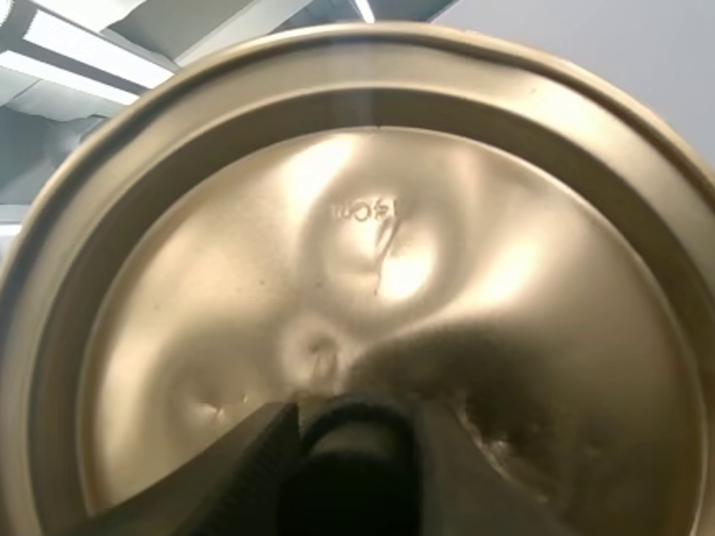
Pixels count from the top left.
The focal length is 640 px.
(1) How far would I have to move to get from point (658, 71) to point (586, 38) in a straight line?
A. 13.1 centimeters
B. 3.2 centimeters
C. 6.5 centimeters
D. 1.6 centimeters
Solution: C.
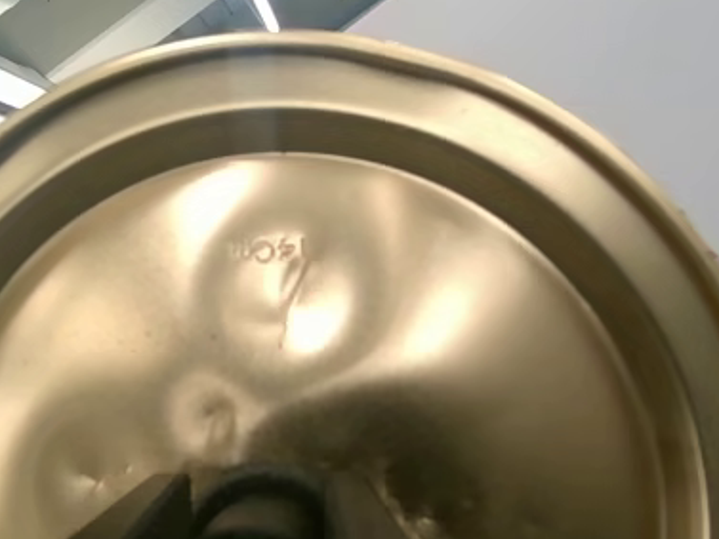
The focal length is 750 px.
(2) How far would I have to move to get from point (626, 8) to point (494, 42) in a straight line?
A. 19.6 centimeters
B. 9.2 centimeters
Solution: B.
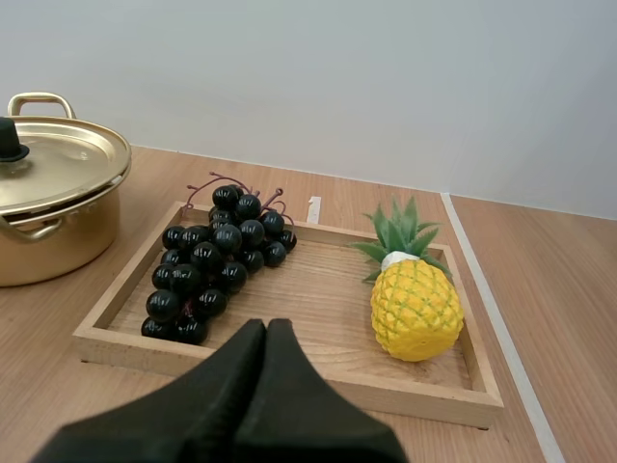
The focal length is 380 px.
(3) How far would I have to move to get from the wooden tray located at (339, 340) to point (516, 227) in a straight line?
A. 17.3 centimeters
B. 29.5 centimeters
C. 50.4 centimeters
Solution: B.
